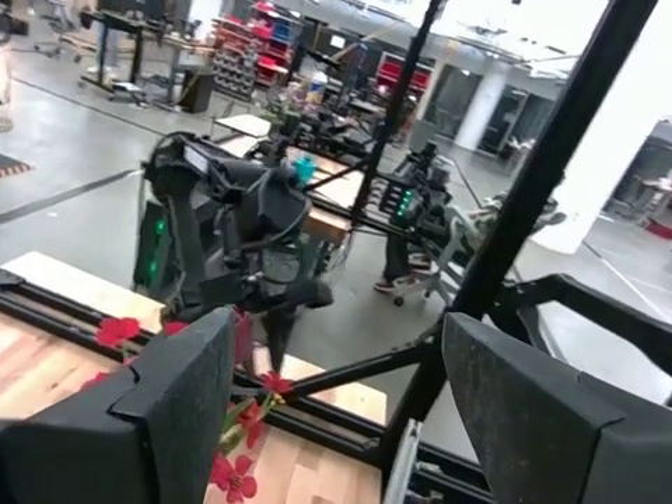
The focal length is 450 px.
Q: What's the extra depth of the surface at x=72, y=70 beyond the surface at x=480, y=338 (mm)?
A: 5161
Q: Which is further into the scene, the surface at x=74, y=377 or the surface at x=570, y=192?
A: surface at x=570, y=192
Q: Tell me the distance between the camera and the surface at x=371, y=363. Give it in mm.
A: 643
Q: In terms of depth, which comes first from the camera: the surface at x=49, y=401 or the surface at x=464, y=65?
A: surface at x=49, y=401
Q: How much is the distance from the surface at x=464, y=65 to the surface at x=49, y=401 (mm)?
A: 4988
